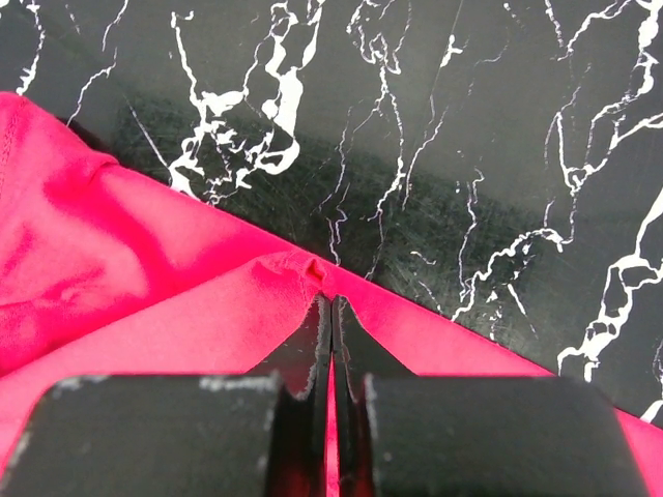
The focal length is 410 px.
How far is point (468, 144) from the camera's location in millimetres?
200

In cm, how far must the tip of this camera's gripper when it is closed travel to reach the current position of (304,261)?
3.9

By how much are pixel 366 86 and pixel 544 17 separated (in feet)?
0.314

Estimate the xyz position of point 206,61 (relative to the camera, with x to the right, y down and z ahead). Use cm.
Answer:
(-6.2, -9.2, 19.3)

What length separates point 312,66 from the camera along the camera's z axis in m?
0.195

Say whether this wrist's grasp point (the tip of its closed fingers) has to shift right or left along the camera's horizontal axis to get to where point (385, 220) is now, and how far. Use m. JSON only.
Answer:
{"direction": "right", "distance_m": 0.026}

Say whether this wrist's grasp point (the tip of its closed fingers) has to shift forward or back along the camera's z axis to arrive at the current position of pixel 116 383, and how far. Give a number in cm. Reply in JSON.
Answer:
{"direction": "back", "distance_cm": 11.5}

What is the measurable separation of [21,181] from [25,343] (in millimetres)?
71

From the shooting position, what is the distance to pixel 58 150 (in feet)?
0.529

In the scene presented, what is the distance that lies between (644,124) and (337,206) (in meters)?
0.161

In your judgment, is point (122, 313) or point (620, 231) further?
point (620, 231)

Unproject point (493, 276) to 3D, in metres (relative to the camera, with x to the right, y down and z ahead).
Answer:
(0.079, 0.012, 0.203)

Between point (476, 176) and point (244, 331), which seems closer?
point (244, 331)

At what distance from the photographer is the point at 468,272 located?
0.202 metres

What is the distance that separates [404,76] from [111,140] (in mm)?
145

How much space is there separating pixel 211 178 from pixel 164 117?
0.037m

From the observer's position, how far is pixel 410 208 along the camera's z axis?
0.200 metres

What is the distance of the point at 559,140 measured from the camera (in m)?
0.202

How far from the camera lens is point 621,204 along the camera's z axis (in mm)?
204

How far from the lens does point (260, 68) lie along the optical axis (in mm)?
194

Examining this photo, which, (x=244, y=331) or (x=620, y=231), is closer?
(x=244, y=331)

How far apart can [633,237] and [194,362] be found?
22.3 centimetres

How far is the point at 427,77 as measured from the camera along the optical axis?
0.198 meters

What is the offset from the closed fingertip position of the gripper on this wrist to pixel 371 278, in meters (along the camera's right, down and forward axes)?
(0.019, -0.007, 0.051)

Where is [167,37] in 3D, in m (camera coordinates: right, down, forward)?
(-0.081, -0.103, 0.192)
